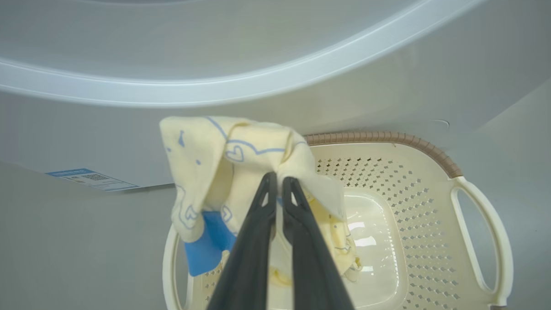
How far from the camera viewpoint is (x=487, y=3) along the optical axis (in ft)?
0.385

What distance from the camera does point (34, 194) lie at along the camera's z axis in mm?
429

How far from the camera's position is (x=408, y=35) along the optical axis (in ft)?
0.470

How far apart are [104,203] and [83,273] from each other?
11.8 centimetres

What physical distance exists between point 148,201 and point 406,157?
1.362ft

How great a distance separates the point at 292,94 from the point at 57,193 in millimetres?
512

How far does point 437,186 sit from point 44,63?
1.166 ft

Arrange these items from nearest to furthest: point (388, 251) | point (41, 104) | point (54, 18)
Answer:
1. point (54, 18)
2. point (41, 104)
3. point (388, 251)

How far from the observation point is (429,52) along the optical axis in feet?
0.488

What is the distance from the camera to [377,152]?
265 millimetres

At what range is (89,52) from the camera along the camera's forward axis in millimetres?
140

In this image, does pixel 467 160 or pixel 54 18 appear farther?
pixel 467 160

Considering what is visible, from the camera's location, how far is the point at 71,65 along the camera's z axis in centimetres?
14.7

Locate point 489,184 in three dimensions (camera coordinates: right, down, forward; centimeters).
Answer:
(37.3, 5.2, 37.0)

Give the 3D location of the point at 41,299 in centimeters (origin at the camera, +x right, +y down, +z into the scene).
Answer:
(-39.6, 24.5, 36.9)

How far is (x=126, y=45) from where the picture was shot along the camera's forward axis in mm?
141

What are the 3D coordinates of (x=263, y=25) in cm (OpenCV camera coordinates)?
(-0.7, -8.2, 13.9)

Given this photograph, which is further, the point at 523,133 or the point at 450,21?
the point at 523,133

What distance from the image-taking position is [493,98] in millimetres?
219

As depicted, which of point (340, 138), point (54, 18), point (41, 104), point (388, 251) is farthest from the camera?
point (388, 251)

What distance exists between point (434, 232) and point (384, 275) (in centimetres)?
12.0

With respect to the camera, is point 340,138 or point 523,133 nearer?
point 340,138

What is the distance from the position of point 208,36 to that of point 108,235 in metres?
0.415
